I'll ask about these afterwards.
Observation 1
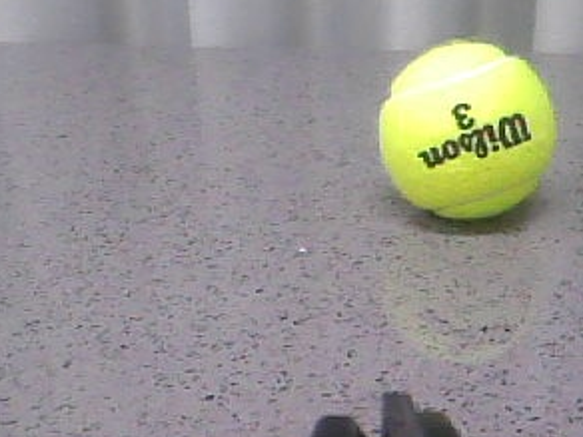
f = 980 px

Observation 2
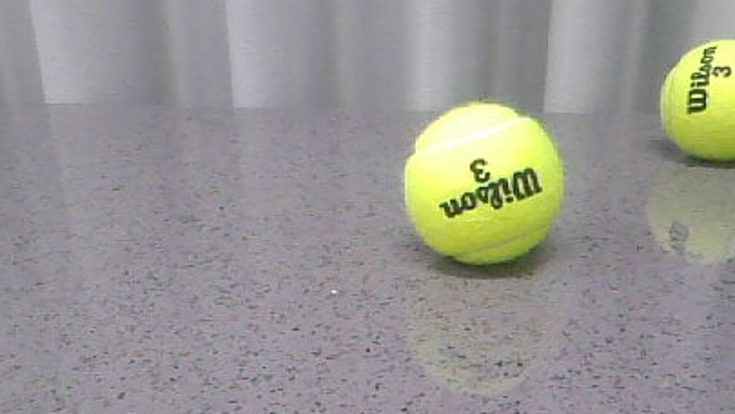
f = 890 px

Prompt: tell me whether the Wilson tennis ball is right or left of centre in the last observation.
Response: right

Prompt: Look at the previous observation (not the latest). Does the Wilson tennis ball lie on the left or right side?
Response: right

